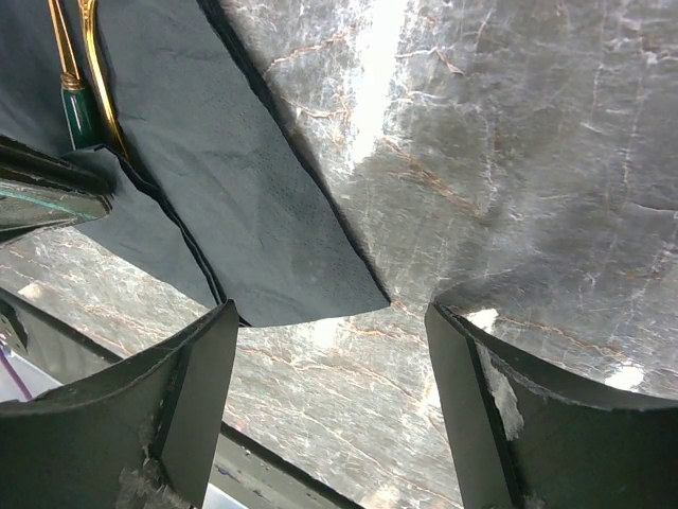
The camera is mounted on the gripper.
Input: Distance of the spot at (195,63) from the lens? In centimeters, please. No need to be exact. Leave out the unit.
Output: 14
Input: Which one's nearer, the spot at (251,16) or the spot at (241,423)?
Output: spot at (251,16)
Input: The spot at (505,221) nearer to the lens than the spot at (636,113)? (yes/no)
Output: no
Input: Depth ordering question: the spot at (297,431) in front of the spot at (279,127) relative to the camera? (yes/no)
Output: no
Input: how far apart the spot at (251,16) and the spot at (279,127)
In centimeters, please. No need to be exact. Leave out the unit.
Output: 3
